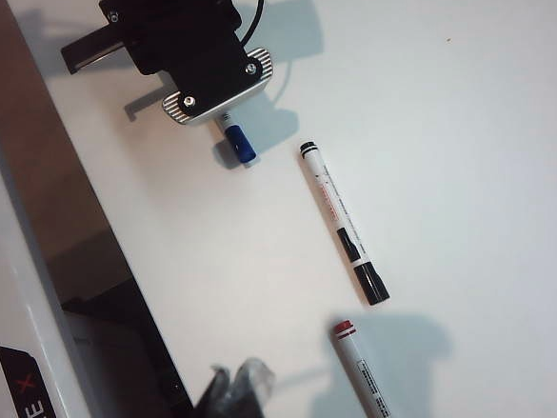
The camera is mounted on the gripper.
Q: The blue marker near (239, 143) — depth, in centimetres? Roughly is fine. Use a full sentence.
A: The distance from the camera to the blue marker near (239, 143) is 37 cm.
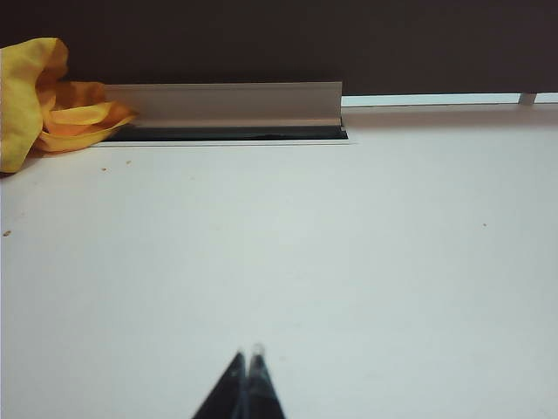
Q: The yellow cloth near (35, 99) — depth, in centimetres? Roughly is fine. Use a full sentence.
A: The distance from the camera to the yellow cloth near (35, 99) is 52 cm.
